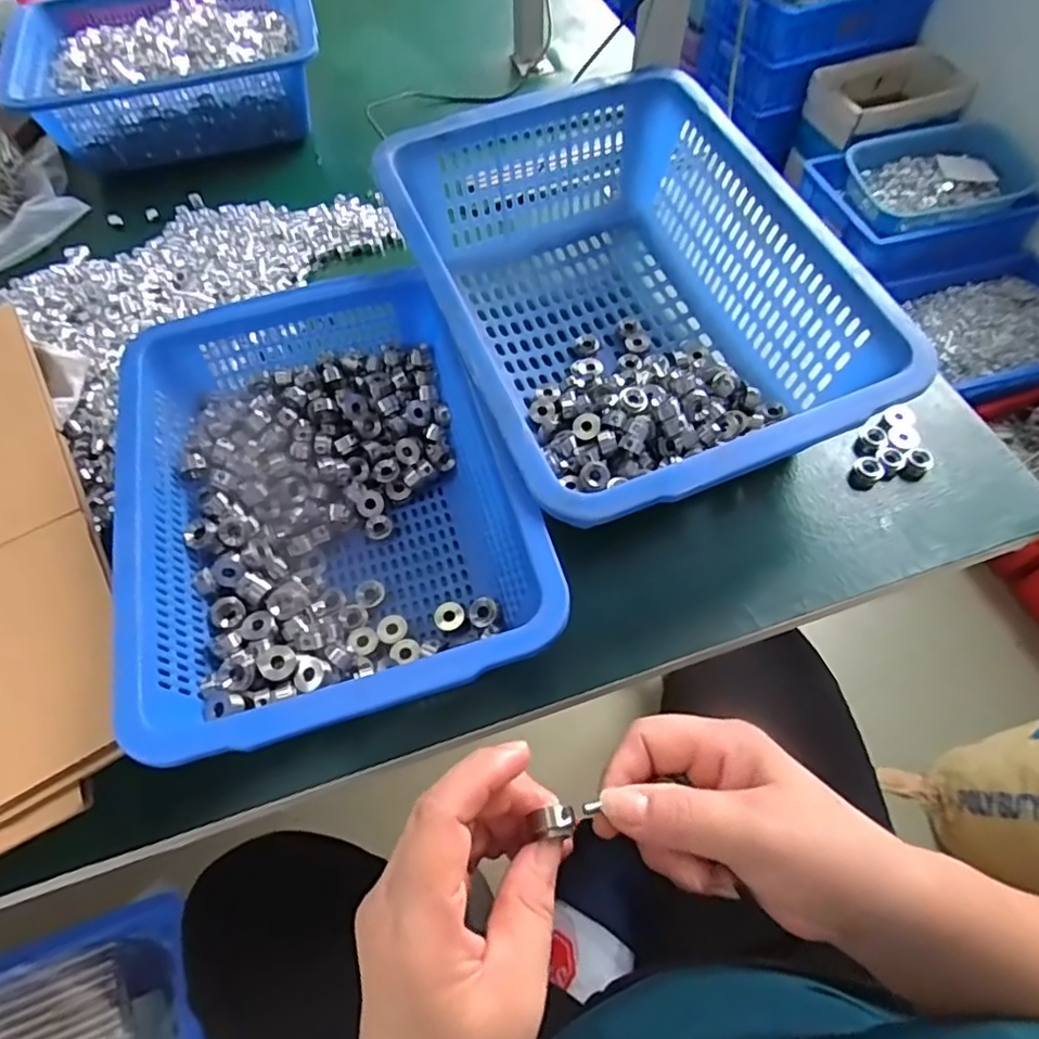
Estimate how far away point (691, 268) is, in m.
0.423
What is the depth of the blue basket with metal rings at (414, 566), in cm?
43.0
